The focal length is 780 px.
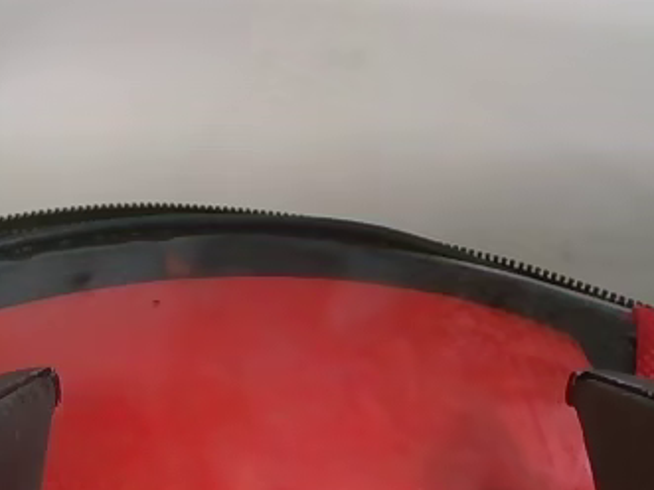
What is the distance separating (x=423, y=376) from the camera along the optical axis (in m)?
0.125

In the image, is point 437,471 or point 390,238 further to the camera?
point 390,238

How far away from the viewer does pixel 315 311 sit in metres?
0.136

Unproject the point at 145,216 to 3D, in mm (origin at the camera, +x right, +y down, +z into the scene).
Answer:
(-36, -6, 152)

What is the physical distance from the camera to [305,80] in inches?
9.66

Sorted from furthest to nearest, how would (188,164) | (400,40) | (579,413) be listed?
(400,40), (188,164), (579,413)

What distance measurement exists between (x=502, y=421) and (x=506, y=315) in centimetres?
2.0

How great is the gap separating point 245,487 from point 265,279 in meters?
0.043

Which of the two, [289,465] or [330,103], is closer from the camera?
[289,465]

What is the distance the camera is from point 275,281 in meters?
0.141

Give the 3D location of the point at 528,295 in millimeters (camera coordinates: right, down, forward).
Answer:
(33, 9, 132)

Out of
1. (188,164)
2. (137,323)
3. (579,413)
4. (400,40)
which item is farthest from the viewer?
(400,40)

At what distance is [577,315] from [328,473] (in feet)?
0.158

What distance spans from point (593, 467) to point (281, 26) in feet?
0.694

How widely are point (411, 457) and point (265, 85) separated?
0.153 meters

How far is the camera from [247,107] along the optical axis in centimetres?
23.0

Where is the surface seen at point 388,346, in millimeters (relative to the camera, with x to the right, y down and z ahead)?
(10, 17, 130)

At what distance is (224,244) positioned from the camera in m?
0.147

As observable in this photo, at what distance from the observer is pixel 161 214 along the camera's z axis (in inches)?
5.99

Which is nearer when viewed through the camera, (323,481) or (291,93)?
(323,481)

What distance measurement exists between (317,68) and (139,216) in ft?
0.388

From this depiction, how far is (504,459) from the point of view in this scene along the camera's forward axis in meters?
0.114

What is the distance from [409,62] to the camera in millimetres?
259
